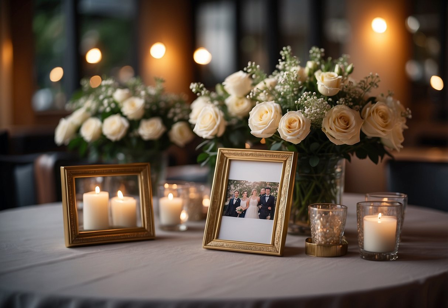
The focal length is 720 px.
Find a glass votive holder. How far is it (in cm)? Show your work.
Position in the image: (378, 229)
Opposite edges: (378, 260), (379, 200)
Span in the image = sqrt((379 - 378)^2 + (260 - 200)^2) = 60 px
Actual span ≈ 9.8 cm
Distance from the camera = focal length * actual span / span in the image = 720 * 9.8 / 60 = 117.6 cm
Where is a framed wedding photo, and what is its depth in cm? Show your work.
Position in the image: (250, 200)
Opposite edges: (236, 251), (264, 150)
Span in the image = sqrt((264 - 236)^2 + (251 - 150)^2) = 105 px
Actual span ≈ 18.0 cm
Distance from the camera = focal length * actual span / span in the image = 720 * 18.0 / 105 = 123.4 cm
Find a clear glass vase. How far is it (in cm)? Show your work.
Position in the image: (315, 188)
Opposite edges: (290, 233), (334, 156)
Span in the image = sqrt((334 - 290)^2 + (233 - 156)^2) = 89 px
Actual span ≈ 16.3 cm
Distance from the camera = focal length * actual span / span in the image = 720 * 16.3 / 89 = 131.9 cm
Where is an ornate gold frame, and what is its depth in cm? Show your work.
Position in the image: (221, 197)
Opposite edges: (233, 250), (267, 151)
Span in the image = sqrt((267 - 233)^2 + (250 - 151)^2) = 105 px
Actual span ≈ 18.2 cm
Distance from the camera = focal length * actual span / span in the image = 720 * 18.2 / 105 = 124.8 cm
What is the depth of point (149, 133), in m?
1.542
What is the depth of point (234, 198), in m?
1.258
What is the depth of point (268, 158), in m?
1.248
